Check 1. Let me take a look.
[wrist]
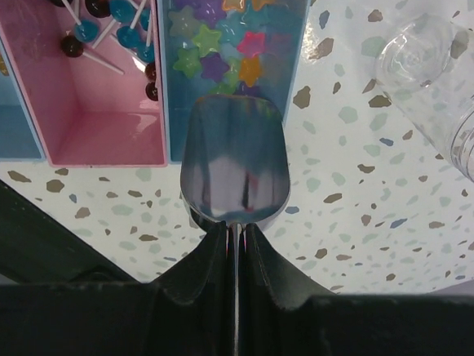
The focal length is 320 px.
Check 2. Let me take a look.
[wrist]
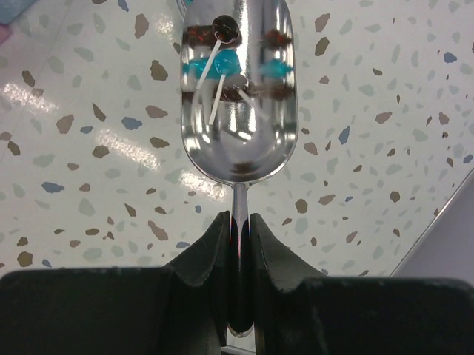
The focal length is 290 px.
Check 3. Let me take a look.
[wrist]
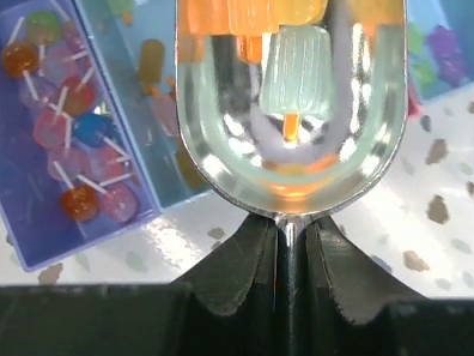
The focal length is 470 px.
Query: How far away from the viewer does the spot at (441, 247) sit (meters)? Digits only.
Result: 0.314
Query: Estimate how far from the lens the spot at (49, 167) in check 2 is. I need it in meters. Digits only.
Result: 0.282
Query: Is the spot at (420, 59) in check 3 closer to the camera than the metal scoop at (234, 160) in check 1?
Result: Nope
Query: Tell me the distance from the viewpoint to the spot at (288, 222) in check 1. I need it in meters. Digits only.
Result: 0.366
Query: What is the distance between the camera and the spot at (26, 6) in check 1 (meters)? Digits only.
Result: 0.171
